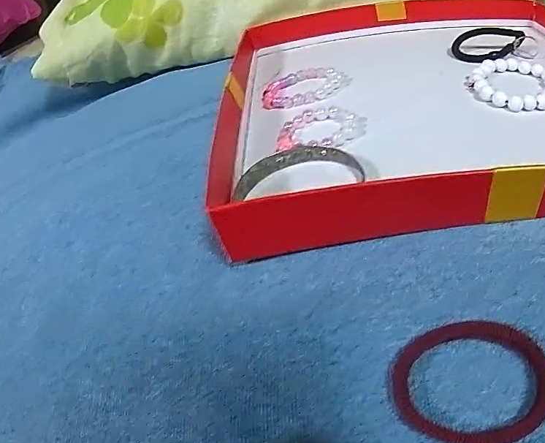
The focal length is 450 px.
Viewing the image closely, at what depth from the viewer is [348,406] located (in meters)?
0.14

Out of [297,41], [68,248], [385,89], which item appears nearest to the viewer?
[68,248]

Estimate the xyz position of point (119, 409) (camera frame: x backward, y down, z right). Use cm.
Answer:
(-15.7, 6.9, -6.2)

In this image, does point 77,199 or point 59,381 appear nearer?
point 59,381

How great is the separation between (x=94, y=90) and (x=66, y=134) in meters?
0.09

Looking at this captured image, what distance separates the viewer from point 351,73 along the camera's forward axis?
0.31 metres

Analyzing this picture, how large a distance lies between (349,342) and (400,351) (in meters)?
0.02

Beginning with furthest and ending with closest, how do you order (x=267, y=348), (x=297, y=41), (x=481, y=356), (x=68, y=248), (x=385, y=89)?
(x=297, y=41) → (x=385, y=89) → (x=68, y=248) → (x=267, y=348) → (x=481, y=356)

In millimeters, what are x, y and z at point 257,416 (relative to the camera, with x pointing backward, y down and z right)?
(-141, 65, -6)

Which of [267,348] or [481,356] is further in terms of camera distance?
[267,348]

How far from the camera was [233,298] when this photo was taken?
182 millimetres

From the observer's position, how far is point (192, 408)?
14.9 centimetres

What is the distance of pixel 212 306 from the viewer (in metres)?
0.18

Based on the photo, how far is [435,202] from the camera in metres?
0.17

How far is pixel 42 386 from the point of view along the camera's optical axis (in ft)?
0.58

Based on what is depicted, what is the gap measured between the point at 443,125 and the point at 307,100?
3.58 inches

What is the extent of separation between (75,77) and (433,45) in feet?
1.10

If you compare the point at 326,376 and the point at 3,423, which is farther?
the point at 3,423

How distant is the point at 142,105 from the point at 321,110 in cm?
18.8

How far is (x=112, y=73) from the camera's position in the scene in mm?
429

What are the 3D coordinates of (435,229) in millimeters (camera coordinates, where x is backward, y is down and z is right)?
(-182, 2, 68)

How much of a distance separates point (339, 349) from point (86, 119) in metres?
0.37

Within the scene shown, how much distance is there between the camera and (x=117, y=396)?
6.35 inches
